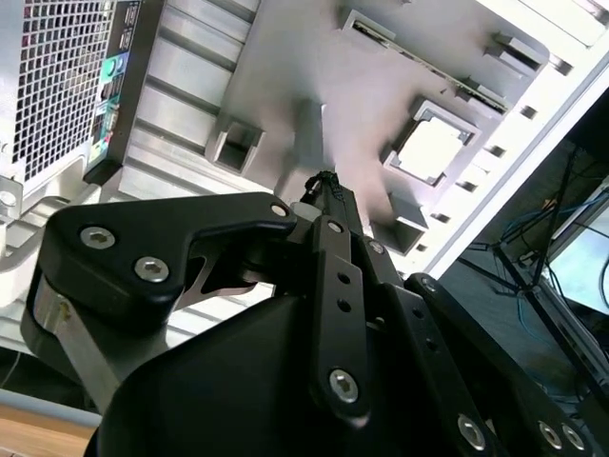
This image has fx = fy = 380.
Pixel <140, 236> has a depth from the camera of 82 millimetres.
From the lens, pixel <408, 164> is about 324 millimetres away.
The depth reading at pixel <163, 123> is 329 millimetres.
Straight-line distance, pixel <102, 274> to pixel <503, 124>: 347 millimetres.
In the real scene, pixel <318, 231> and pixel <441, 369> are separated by 56 millimetres, point to point.
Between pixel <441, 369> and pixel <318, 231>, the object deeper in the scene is pixel <318, 231>.
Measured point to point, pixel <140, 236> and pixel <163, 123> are 277 millimetres apart.
